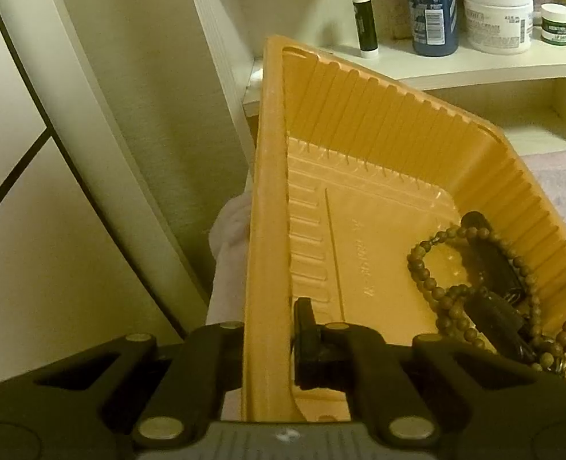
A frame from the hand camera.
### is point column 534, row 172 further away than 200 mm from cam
Yes

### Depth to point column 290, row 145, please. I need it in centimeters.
I'd say 27.9 cm.

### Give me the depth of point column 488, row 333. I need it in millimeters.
Its depth is about 207 mm.

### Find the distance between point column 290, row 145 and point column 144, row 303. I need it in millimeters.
Around 372 mm, point to point.

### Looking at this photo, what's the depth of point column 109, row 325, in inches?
18.3 in or so.

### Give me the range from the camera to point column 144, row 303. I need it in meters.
It's roughly 0.556 m from the lens.

